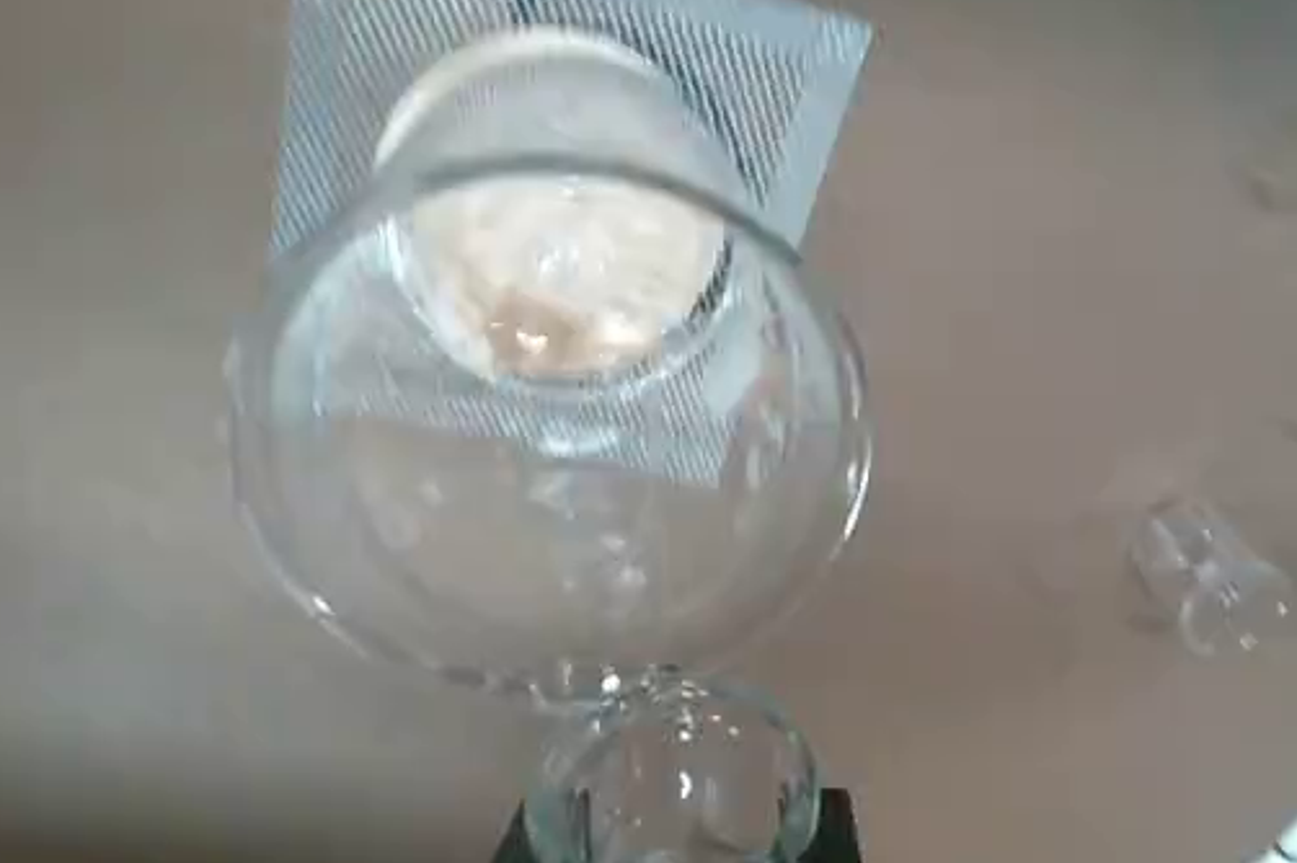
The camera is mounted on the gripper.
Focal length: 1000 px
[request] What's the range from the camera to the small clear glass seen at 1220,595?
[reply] Close to 520 millimetres.
